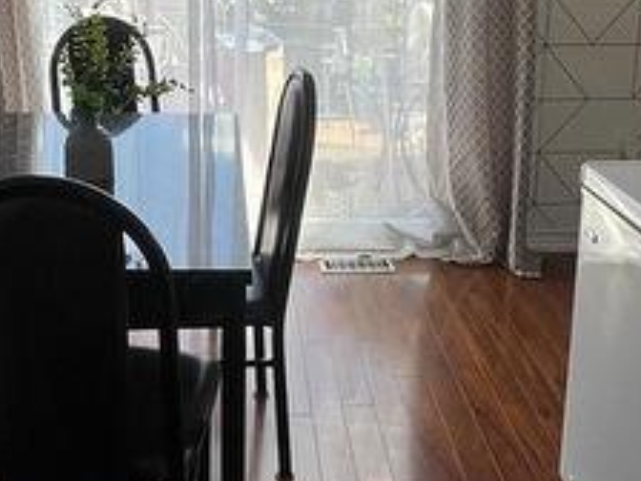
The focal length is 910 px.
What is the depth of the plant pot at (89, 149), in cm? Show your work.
Edges: (76, 114), (114, 193)
Physical span: about 22.4 cm
Span in pixels = sqrt((114 - 76)^2 + (193 - 114)^2) = 88 px
Depth = focal length * physical span / span in pixels = 910 * 22.4 / 88 = 231.6 cm
